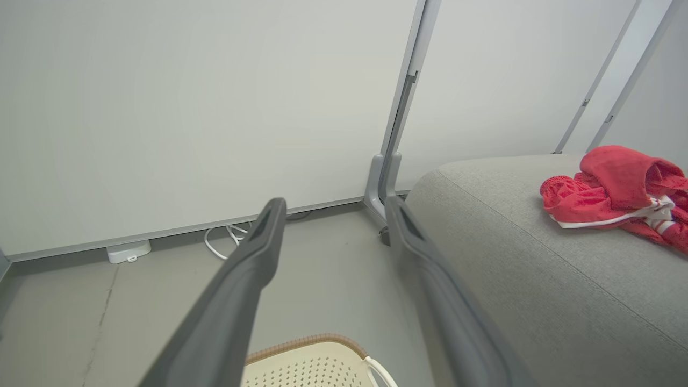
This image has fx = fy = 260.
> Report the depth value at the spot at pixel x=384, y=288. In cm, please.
~71.3cm
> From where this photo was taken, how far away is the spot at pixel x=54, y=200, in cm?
~51.5cm
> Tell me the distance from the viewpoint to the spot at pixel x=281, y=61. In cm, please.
~58.7cm
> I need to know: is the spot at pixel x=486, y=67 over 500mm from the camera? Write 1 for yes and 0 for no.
1
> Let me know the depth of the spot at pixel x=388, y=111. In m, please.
~0.804m
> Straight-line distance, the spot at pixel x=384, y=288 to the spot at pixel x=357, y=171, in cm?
~37.0cm
